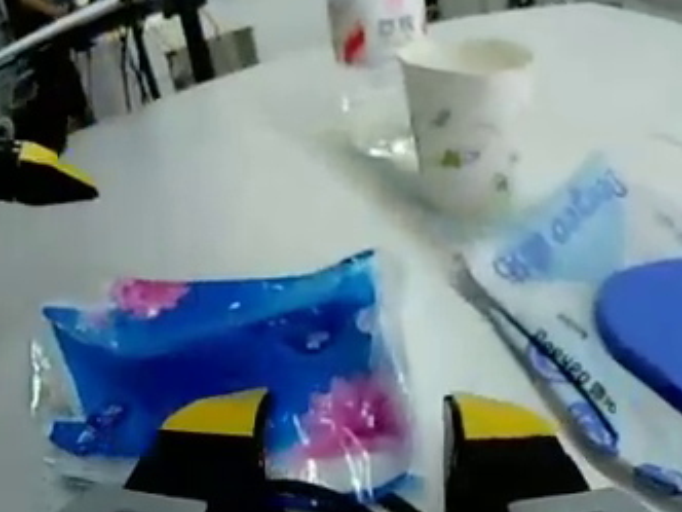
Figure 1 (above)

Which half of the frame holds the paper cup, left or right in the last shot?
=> Right.
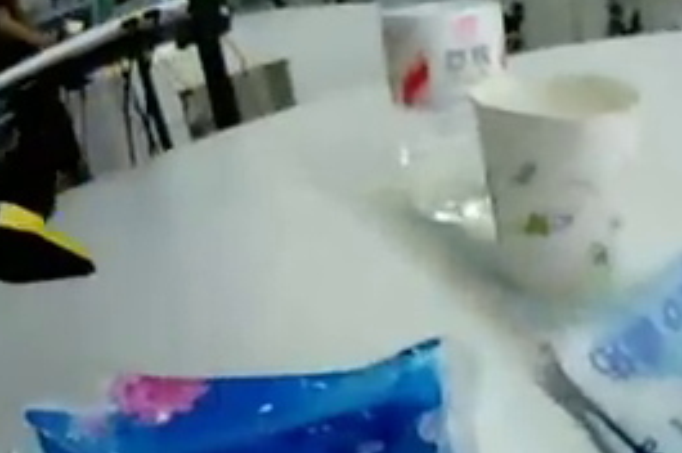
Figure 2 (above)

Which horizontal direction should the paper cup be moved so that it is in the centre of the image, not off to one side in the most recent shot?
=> Left.
